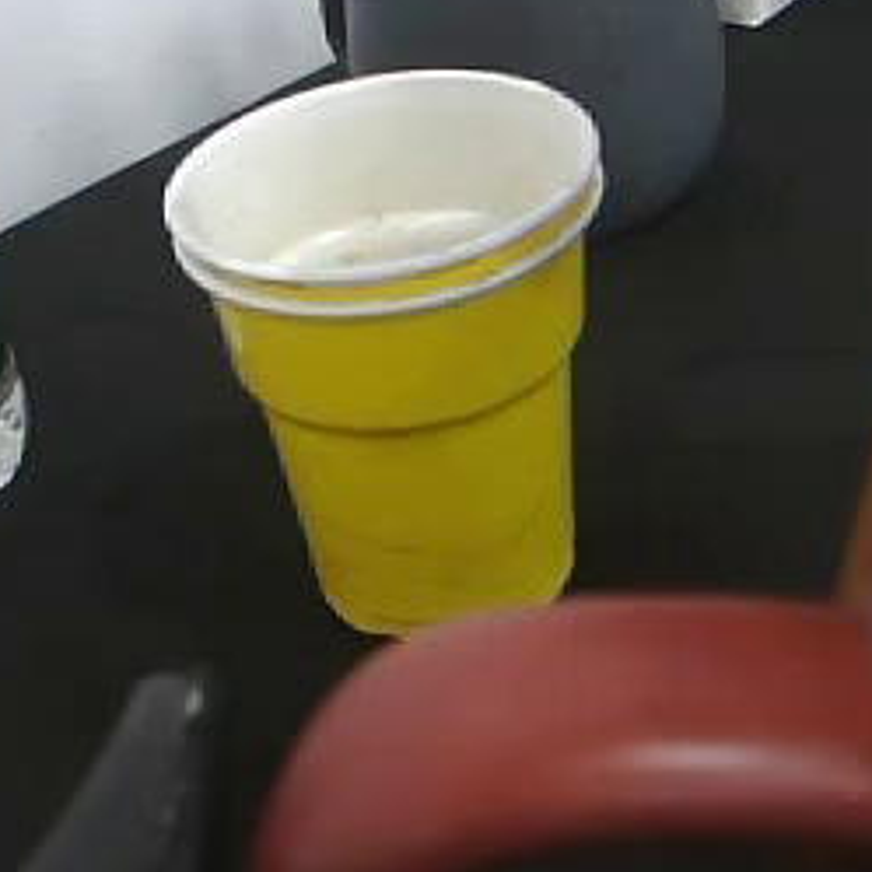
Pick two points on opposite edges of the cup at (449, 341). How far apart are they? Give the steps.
Physical size ≈ 5.7 cm
Edge pixels: (245, 385), (584, 312)
Size in the image = √((584 - 245)² + (385 - 312)²) = 347 px
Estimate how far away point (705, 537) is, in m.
0.32
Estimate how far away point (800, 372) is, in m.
0.36
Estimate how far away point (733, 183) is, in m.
0.44
